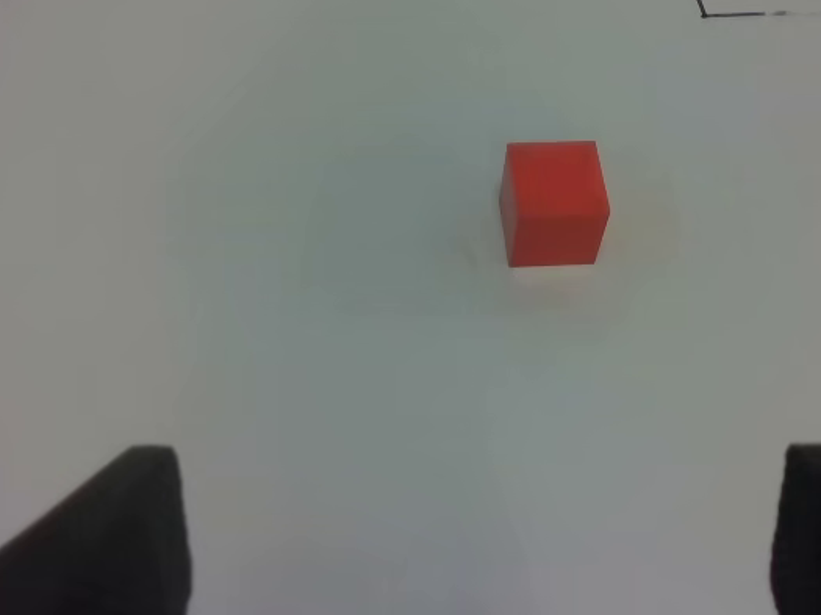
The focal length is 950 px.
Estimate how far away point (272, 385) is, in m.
0.371
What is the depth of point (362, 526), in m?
0.339
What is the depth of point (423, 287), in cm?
40.3
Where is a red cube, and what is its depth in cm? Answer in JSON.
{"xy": [554, 202], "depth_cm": 38.8}
